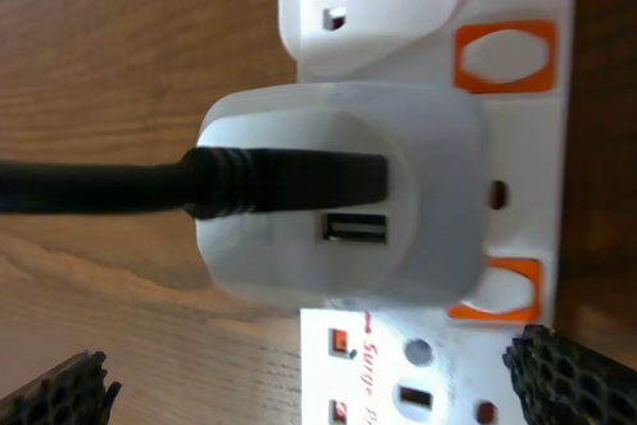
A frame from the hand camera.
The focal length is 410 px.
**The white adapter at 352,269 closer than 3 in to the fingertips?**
Yes

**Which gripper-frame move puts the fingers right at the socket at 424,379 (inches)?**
1.4 in right, 0.4 in down and 0.4 in forward

